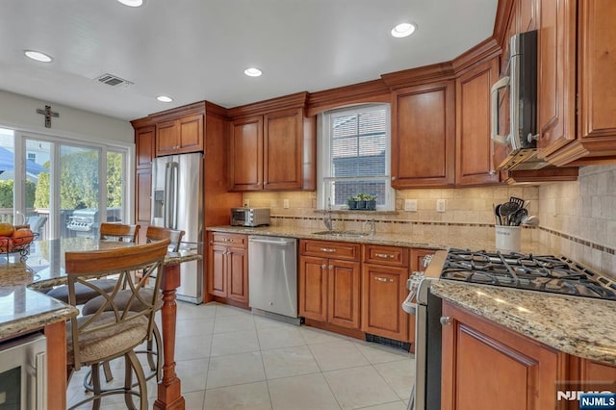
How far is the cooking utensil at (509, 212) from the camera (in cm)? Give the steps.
Edge pixels: (509, 201), (509, 225)
Physical size ≈ 16.3 cm
Size in the image = 225 - 201 = 24 px
Focal length ≈ 300 px
Distance = focal length * physical size / size in the image = 300 * 16.3 / 24 = 203.8 cm
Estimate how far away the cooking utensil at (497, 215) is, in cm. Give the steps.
Edge pixels: (497, 204), (499, 225)
Physical size ≈ 14.7 cm
Size in the image = sqrt((499 - 497)^2 + (225 - 204)^2) = 21 px
Distance = focal length * physical size / size in the image = 300 * 14.7 / 21 = 210.0 cm
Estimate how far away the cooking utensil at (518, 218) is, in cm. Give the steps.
Edge pixels: (509, 223), (528, 212)
Physical size ≈ 15.2 cm
Size in the image = sqrt((528 - 509)^2 + (223 - 212)^2) = 22 px
Distance = focal length * physical size / size in the image = 300 * 15.2 / 22 = 207.3 cm
